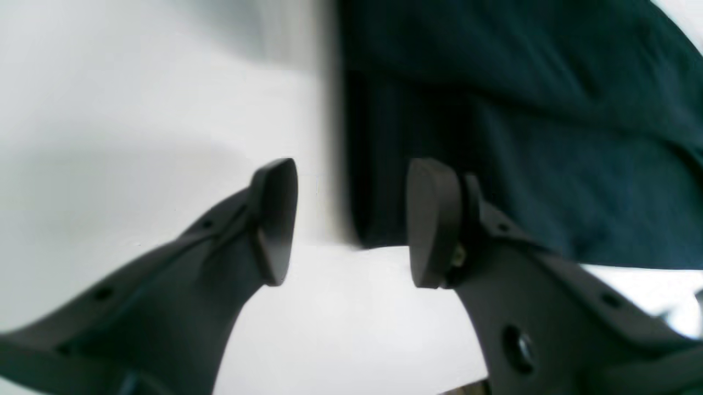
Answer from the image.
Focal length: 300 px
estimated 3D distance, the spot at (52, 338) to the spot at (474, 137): 23.8 cm
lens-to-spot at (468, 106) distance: 22.4 cm
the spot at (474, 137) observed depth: 22.7 cm
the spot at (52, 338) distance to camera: 4.5 cm
